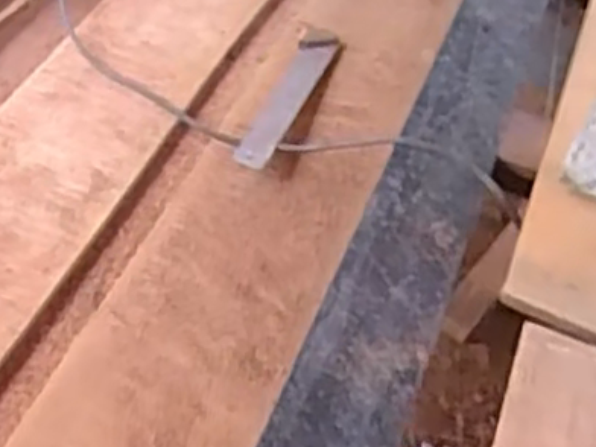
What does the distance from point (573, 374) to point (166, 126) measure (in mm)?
536

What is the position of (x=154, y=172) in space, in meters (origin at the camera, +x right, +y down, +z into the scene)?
(-0.163, -0.057, 1.142)

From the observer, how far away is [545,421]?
2.800ft

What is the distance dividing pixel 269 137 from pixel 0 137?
1.025ft

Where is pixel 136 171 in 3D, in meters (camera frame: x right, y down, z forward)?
(-0.182, -0.058, 1.129)

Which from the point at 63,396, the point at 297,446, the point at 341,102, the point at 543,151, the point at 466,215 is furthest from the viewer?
the point at 341,102

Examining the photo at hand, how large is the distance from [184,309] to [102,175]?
0.20m

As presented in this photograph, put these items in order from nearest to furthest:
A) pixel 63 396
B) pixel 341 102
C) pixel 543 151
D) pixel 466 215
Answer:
pixel 63 396 < pixel 466 215 < pixel 543 151 < pixel 341 102

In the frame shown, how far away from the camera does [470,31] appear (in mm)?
1330

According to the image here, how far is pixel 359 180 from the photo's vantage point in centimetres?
116.7

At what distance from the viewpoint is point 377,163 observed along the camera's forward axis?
1.16 m

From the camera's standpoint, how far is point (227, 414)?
92.3 centimetres

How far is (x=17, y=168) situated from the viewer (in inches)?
42.65

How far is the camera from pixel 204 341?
0.98 meters

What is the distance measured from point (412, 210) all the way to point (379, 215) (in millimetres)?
37

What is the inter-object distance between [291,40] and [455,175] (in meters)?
0.38

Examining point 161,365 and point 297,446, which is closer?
point 297,446

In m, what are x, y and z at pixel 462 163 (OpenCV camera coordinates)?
(0.173, -0.066, 1.112)

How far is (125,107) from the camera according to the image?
1.21 metres

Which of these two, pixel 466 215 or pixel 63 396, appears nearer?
pixel 63 396

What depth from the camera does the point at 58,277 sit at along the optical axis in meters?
0.99

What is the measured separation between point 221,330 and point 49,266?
180mm
